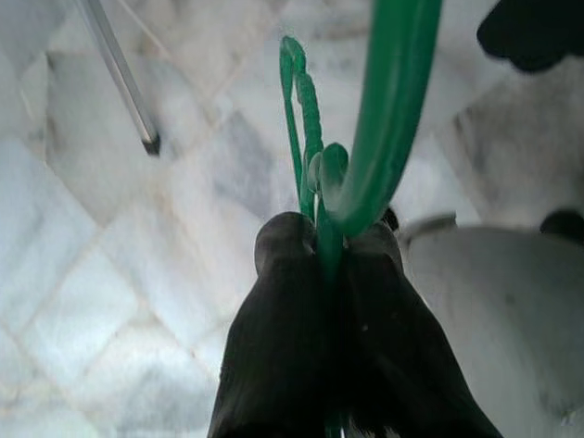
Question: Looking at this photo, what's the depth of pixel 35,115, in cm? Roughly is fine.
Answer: Approximately 66 cm.

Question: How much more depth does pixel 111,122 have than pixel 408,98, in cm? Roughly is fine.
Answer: Approximately 57 cm.

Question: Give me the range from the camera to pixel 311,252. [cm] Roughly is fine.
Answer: Approximately 8 cm.

